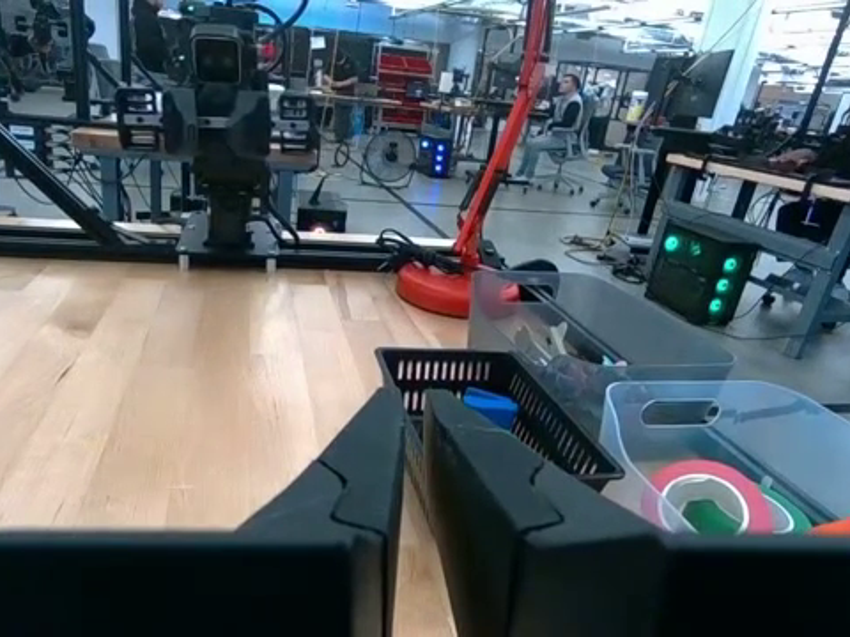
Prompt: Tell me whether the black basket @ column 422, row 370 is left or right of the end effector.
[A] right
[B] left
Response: A

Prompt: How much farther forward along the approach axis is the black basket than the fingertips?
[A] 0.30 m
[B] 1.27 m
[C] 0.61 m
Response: A

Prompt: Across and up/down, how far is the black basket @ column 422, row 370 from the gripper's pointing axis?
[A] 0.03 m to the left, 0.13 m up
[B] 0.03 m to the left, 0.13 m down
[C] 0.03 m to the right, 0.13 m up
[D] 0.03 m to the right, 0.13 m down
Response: D

